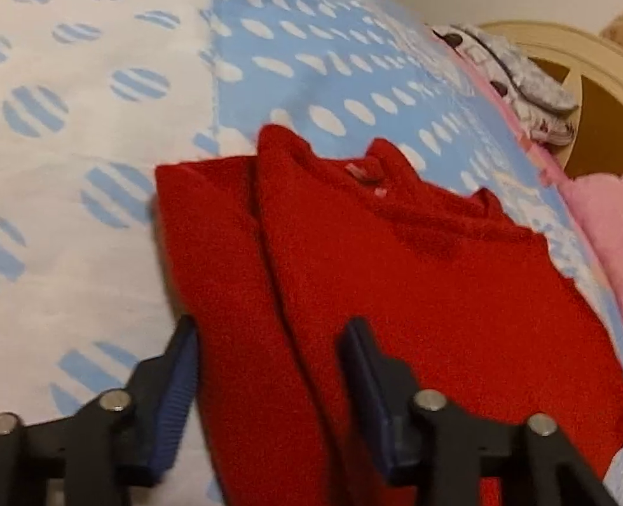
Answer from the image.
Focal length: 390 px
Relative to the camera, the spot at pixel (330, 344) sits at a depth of 11.3 cm.
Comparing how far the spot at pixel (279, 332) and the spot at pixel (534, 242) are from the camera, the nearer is the spot at pixel (279, 332).
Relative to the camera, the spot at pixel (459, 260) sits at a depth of 22.7 cm.
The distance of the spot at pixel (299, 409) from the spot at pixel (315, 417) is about 0.5 cm.
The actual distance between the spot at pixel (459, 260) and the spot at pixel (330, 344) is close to 14.5 cm.
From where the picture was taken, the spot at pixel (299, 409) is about 10.0 cm away.
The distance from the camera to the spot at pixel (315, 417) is 10.0 cm.
